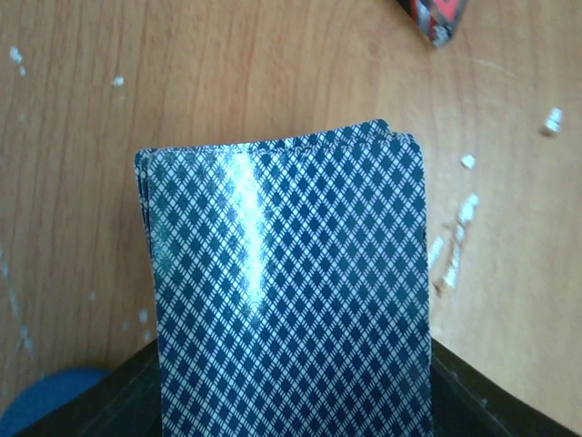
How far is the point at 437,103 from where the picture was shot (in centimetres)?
11.5

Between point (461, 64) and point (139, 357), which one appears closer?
point (139, 357)

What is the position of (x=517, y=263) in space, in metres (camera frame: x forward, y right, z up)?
(0.116, 0.076, -0.014)

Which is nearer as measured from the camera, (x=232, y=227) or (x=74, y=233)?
(x=232, y=227)

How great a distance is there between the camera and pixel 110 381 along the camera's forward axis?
64 mm

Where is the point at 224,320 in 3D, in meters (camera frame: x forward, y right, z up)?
(0.072, -0.013, -0.020)

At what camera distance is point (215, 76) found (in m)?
0.112

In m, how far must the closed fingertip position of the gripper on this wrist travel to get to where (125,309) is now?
0.055

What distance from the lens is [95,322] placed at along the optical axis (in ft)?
0.363

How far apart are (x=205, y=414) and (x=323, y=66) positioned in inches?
4.00

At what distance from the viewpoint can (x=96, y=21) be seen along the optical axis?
0.110m

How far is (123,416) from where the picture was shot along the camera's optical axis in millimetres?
60

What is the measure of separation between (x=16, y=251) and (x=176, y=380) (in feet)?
0.250

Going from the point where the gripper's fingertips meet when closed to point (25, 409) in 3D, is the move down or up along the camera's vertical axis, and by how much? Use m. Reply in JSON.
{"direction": "down", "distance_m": 0.021}

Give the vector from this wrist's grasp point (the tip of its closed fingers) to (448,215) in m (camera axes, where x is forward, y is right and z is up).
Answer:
(0.020, 0.051, 0.036)

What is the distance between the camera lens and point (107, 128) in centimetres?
11.0

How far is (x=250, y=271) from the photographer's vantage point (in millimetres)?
73

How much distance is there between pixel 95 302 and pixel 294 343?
0.073 metres

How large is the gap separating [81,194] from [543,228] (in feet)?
0.491

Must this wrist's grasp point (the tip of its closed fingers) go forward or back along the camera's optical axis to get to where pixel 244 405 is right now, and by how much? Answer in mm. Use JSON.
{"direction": "back", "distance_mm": 24}

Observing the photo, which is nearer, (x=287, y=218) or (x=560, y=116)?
(x=287, y=218)

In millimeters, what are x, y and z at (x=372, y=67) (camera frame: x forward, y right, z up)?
(114, 27, 49)

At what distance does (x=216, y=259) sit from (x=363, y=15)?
93 mm

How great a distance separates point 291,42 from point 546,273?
0.369ft

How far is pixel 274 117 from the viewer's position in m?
0.113
